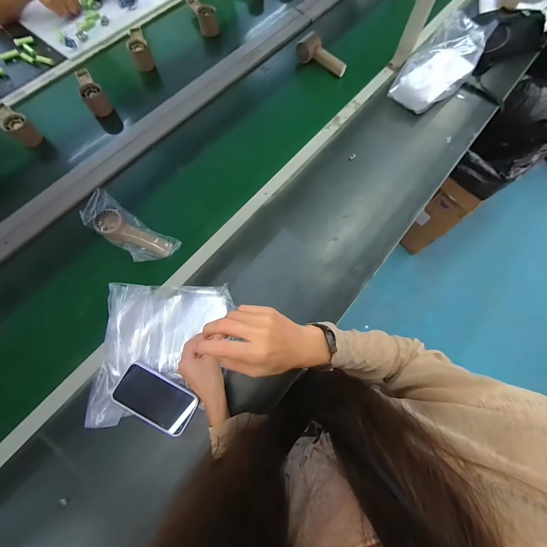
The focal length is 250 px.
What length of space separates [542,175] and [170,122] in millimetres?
2105

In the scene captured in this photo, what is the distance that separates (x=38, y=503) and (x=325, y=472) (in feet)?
1.686

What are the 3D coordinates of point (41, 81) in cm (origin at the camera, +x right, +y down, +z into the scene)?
(-65.4, -54.0, 69.9)

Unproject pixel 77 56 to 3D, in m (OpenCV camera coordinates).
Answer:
(-0.575, -0.638, 0.730)

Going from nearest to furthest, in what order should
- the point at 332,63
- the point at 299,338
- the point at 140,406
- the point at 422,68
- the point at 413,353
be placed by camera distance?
the point at 299,338
the point at 413,353
the point at 140,406
the point at 422,68
the point at 332,63

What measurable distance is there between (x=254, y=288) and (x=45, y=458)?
0.468 m

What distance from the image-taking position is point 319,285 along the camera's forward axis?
58.3 cm

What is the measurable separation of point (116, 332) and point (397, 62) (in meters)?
1.032

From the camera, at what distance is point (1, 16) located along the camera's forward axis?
75.8 centimetres

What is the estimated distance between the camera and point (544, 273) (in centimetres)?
157.9

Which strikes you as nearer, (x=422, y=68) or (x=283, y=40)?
(x=422, y=68)

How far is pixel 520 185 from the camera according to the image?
5.027 feet

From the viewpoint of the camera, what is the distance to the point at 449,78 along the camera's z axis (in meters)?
0.665

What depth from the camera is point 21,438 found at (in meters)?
0.421

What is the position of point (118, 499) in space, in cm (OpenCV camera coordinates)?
(-29.8, 43.3, 47.6)

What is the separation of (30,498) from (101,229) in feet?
1.576

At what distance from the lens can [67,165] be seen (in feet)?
2.385

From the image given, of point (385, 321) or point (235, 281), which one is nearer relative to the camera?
point (235, 281)

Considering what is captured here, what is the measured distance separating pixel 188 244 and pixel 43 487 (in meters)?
0.497

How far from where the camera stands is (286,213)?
0.595 meters

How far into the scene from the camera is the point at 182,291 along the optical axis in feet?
1.712

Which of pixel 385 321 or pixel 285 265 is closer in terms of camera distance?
pixel 285 265

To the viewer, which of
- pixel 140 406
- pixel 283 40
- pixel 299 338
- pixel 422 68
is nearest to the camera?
pixel 299 338
